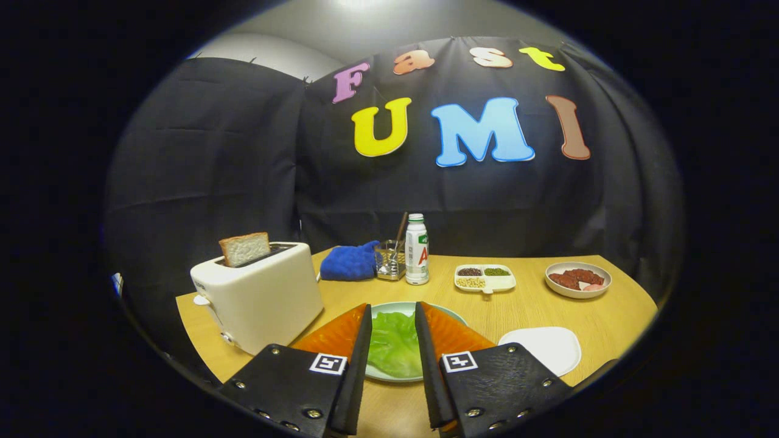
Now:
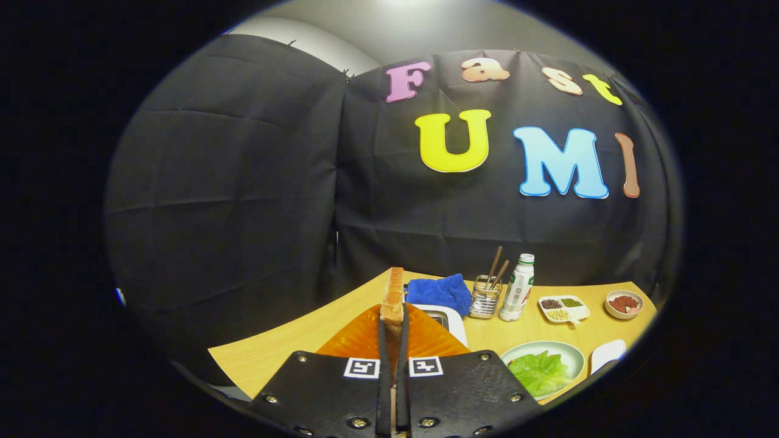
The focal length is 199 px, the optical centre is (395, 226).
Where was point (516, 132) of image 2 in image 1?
[434, 112]
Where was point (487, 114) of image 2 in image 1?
[408, 101]
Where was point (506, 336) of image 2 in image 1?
[402, 293]
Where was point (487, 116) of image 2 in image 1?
[408, 102]
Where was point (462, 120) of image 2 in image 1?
[387, 110]
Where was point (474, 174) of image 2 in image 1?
[398, 154]
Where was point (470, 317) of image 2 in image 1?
[377, 278]
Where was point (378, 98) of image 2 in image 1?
[327, 101]
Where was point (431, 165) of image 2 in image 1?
[362, 152]
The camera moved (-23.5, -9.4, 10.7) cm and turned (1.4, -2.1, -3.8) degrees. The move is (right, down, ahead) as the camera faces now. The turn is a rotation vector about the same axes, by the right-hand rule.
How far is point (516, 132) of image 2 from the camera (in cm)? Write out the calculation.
Match in image 1: (434, 112)
Lens distortion: too large to triangulate
Depth ≈ 55.9 cm
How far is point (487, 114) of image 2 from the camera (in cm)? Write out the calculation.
Match in image 1: (408, 101)
Lens distortion: too large to triangulate
Depth ≈ 60.7 cm
